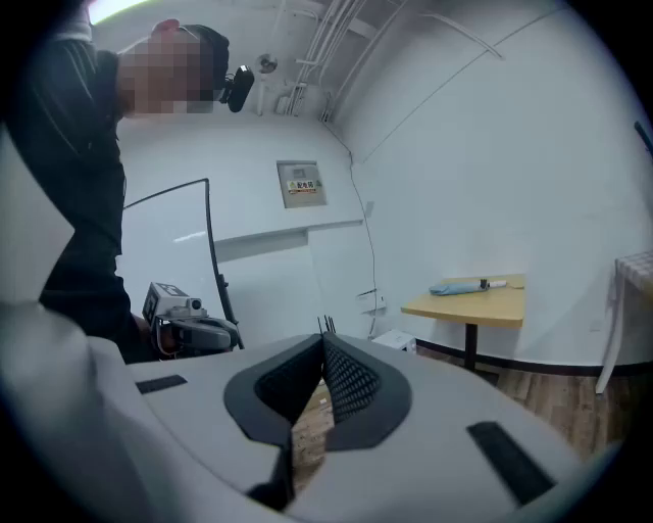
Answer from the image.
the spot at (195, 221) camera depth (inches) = 26
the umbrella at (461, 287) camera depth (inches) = 27
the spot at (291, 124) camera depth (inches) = 59
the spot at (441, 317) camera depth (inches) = 23
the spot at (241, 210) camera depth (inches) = 47
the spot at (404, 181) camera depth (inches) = 48
